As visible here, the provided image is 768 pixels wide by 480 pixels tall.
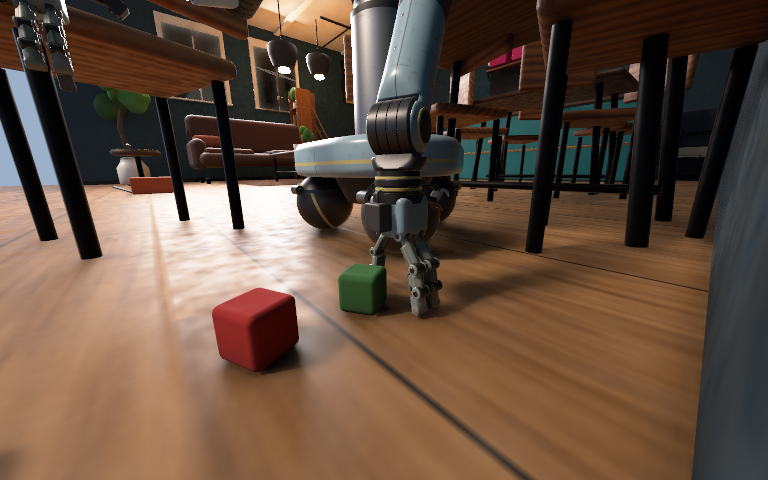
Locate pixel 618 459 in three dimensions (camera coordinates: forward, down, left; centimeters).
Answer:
(18.0, 14.4, -15.4)

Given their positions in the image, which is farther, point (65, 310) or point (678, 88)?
point (678, 88)

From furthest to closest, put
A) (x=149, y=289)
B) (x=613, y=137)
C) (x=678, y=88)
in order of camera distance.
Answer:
(x=613, y=137), (x=678, y=88), (x=149, y=289)

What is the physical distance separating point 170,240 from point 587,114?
207.4 centimetres

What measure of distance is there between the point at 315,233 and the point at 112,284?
462 mm

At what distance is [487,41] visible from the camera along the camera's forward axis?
122.5cm

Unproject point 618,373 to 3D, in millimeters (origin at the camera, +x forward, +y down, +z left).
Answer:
(255, 124, -219)

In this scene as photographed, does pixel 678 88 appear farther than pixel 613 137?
No

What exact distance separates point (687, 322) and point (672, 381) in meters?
0.150

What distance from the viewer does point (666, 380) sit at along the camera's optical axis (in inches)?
9.67

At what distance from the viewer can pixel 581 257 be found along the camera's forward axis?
586 millimetres

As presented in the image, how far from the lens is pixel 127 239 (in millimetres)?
798

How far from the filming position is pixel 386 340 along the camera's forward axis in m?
0.309

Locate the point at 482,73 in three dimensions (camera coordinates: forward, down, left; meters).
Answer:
(6.029, -3.671, -2.172)

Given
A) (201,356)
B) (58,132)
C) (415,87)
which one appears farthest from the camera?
(58,132)

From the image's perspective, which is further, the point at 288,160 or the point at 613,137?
the point at 288,160

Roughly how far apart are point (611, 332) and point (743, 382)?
0.764 ft

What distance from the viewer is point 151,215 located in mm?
1247

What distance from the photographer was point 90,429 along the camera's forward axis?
20.6cm

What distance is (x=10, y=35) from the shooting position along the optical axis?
553mm

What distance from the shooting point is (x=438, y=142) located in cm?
55.1

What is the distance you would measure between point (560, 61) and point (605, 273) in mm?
407

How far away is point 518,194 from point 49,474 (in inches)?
89.63
